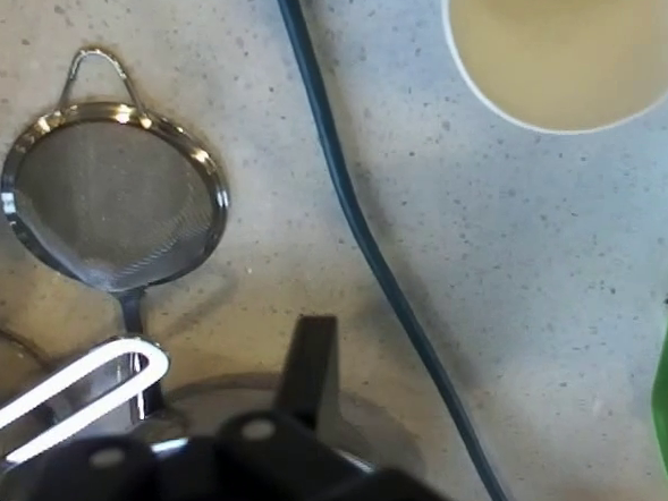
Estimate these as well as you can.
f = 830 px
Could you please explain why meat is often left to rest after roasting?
Resting lets the juices settle back through the meat, so less runs out when it is sliced.
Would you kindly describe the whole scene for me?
The view looks down on a pale speckled counter with a round metal mesh strainer on the left and a dark cable running across the middle. A round, white-rimmed container with a pale yellowish interior sits in the upper right corner, and a bit of something green shows at the right edge. Dark, blurry gripper parts appear along the bottom.
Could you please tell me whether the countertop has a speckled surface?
Yes, the surface is pale with small dark speckles.
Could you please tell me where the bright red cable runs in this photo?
The cable is actually dark blue-green rather than red, and it runs from the top edge down to the bottom edge.
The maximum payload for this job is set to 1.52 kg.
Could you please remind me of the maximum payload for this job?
The maximum payload for this job is 1.52 kg.
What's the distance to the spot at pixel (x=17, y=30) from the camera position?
Roughly 0.353 m
